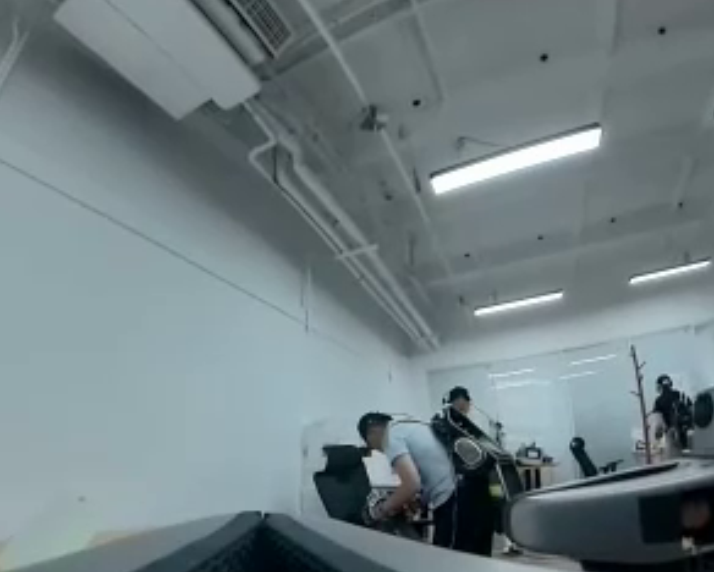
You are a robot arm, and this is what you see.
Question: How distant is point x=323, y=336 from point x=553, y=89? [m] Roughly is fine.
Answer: 3.0 m

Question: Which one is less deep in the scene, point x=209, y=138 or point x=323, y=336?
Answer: Point x=209, y=138

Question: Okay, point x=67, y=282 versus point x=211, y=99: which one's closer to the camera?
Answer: Point x=67, y=282

